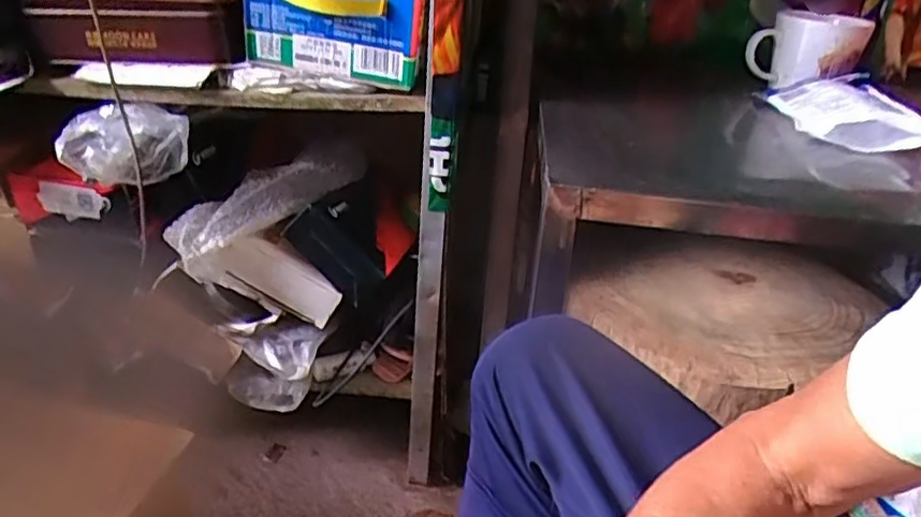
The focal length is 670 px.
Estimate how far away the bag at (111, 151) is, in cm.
67.2
